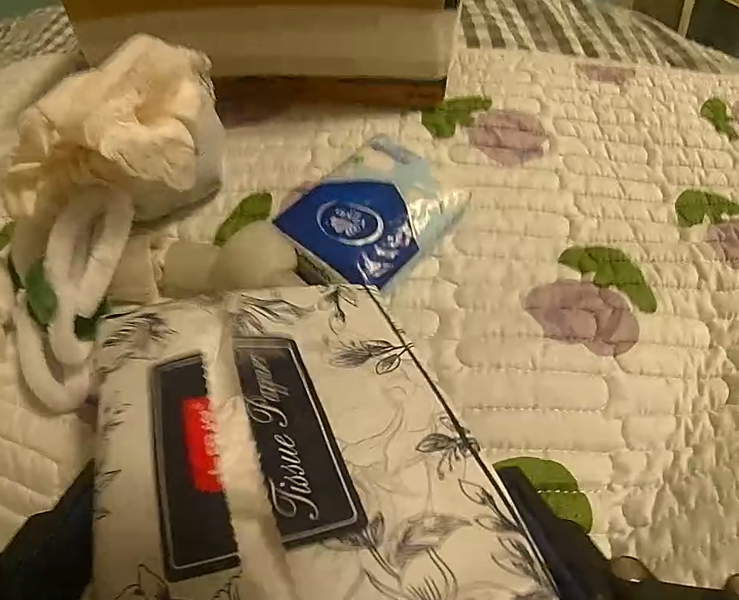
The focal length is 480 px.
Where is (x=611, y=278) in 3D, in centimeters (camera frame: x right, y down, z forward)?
(10.5, -1.1, 18.7)

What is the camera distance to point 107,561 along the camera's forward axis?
6.4 cm

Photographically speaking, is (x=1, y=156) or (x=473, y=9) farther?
(x=473, y=9)

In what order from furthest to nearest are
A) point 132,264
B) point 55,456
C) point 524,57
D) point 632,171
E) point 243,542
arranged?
point 524,57, point 632,171, point 132,264, point 55,456, point 243,542

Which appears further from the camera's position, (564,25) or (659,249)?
(564,25)

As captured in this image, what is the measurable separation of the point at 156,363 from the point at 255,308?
0.092 ft

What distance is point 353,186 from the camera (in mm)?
187

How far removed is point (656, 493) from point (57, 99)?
25.2 cm

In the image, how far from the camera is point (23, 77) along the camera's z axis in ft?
0.883

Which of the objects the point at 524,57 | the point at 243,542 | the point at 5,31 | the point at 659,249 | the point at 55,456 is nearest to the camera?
the point at 243,542

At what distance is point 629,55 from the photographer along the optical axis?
28.9 cm

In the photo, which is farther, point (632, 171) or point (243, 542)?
point (632, 171)

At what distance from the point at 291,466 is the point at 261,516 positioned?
11 millimetres

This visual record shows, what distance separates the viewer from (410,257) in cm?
18.1

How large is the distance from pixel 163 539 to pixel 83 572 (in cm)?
1.9

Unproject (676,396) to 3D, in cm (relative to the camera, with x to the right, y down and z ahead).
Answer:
(12.0, 3.4, 15.4)

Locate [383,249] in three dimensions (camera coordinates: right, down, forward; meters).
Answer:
(0.005, -0.019, 0.177)

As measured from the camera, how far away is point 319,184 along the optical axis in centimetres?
19.0

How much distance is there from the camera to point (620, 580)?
0.065 metres

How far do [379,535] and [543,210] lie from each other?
0.181 meters

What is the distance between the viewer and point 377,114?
241mm

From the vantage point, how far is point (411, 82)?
0.751 ft

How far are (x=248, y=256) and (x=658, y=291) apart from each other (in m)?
0.171
